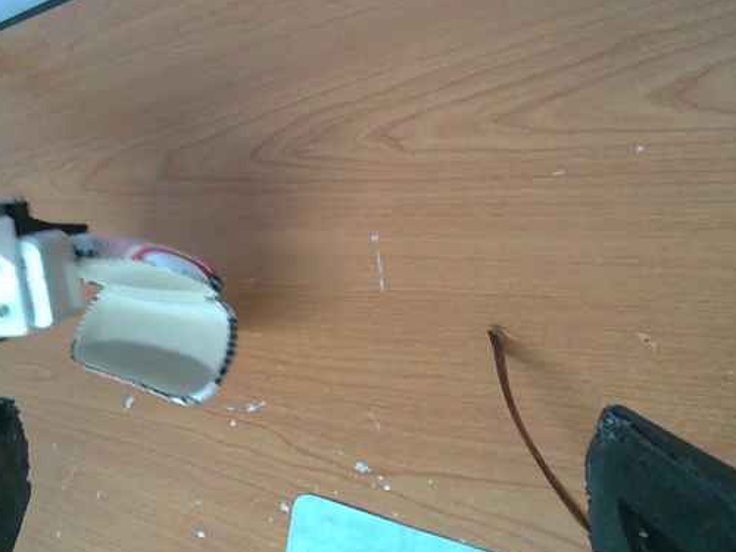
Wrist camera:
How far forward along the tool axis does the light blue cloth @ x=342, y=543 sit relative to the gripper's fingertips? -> 12.0 cm
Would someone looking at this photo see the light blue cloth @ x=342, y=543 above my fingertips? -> no
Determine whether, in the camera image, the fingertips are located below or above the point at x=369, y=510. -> above
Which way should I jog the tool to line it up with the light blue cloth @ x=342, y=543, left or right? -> right
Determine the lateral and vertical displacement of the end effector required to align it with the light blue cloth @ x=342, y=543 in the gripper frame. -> 2.1 cm to the right, 21.3 cm down
